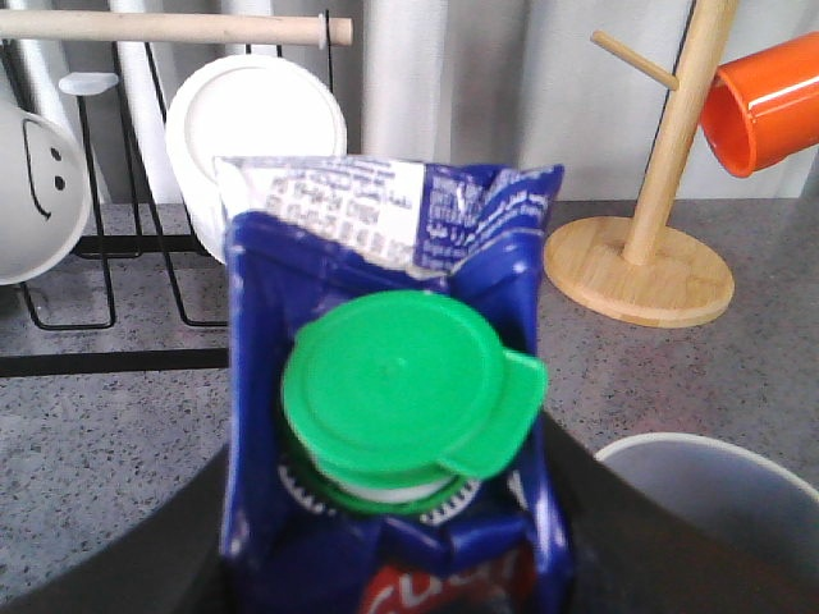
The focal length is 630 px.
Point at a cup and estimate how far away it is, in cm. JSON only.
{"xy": [760, 111], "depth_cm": 36.6}
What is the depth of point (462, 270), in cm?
9.2
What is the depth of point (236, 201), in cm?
8.8
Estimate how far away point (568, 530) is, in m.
0.08
